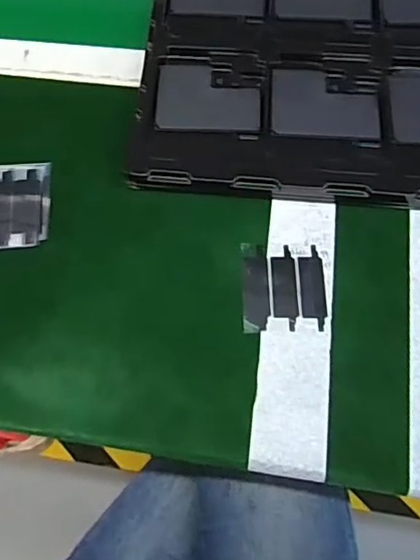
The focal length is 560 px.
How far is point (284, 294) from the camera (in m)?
0.431
